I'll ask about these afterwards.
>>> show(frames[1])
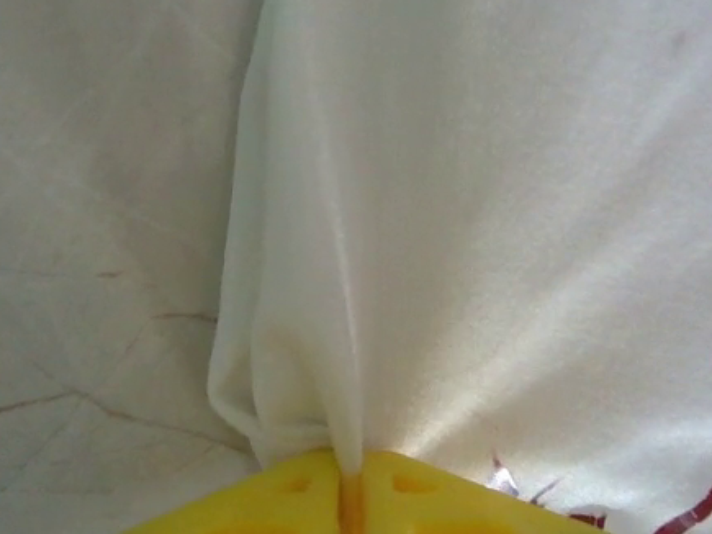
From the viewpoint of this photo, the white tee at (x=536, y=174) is 107 mm away.
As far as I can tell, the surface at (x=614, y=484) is 138 mm from the camera.
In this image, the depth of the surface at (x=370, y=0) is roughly 86 mm.
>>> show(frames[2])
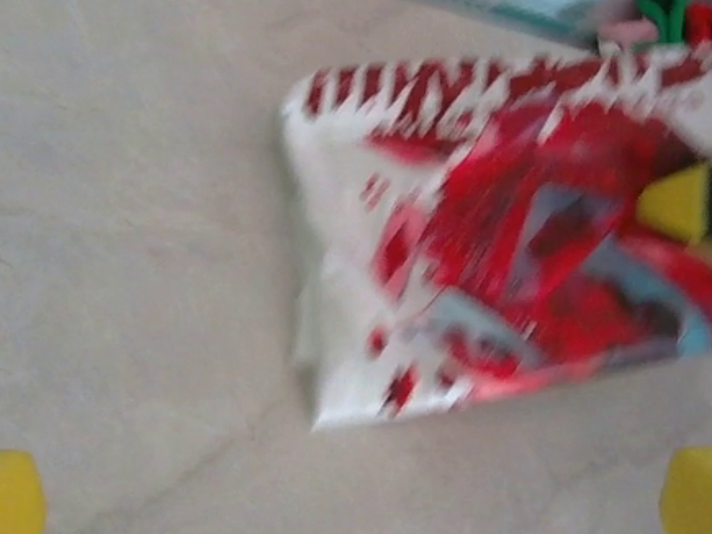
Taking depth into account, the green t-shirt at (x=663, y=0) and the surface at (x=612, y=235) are 328 mm apart.
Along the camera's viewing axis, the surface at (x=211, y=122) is 347 mm out.
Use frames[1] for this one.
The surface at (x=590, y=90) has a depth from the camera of 107 mm.
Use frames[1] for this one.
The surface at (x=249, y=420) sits 96 mm from the camera.
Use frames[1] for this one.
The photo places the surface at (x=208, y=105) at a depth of 82 mm.
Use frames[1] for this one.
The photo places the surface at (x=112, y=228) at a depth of 82 mm.
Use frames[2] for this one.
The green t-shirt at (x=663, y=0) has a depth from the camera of 533 mm.
